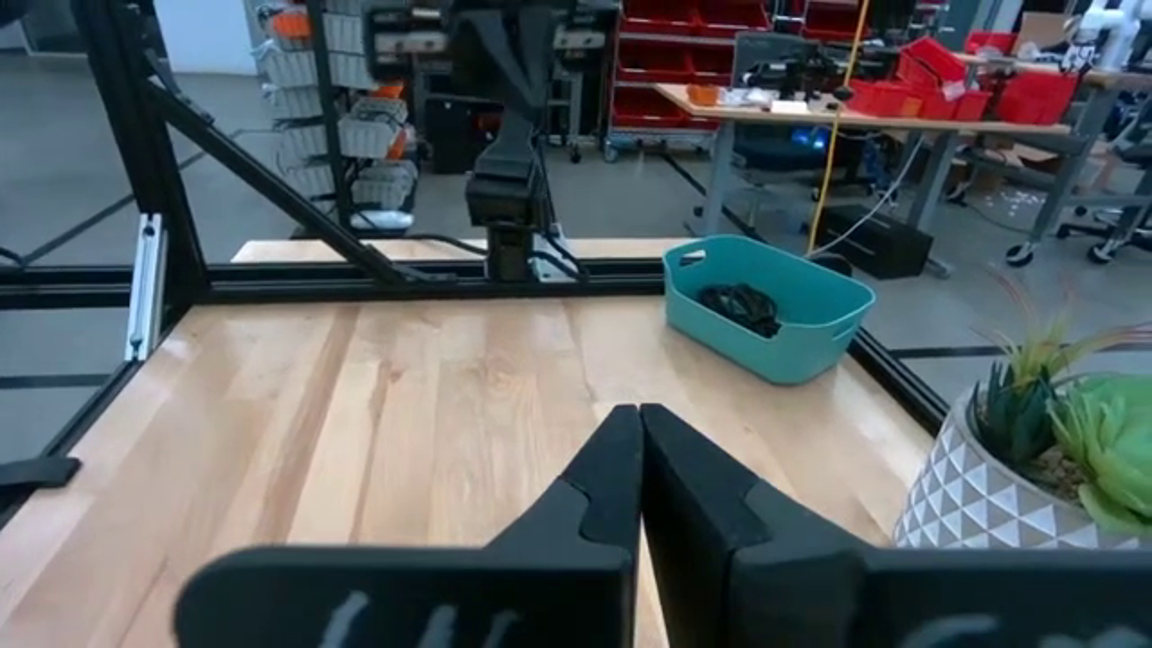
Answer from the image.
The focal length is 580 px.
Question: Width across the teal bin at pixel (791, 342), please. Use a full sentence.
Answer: The width across the teal bin at pixel (791, 342) works out to 204 millimeters.

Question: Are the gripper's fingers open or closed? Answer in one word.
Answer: Closed

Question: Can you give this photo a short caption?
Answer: Robot gripper over a wooden tabletop

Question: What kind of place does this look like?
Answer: A robotics lab or workshop

